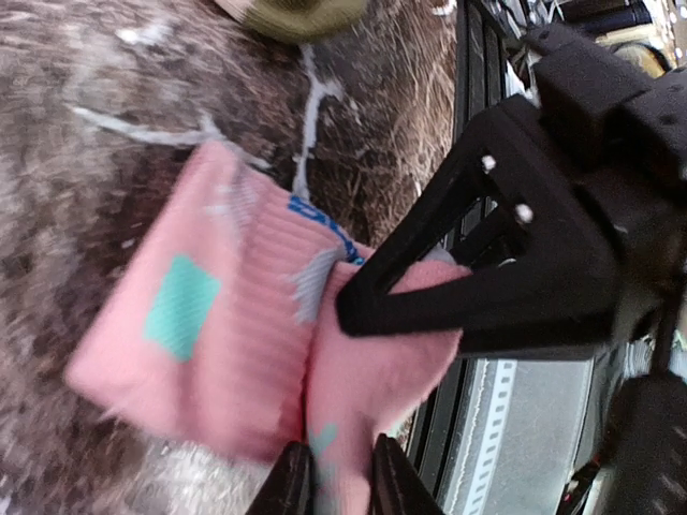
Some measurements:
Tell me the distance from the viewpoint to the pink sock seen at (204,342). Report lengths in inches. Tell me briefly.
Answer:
Roughly 3.3 inches.
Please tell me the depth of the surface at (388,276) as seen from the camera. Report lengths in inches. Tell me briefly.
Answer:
About 4.2 inches.
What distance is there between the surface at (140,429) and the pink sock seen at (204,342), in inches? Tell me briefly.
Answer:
Close to 1.7 inches.
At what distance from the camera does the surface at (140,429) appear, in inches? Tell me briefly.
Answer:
Around 3.7 inches.
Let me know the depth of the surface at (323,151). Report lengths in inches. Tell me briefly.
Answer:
5.7 inches from the camera.
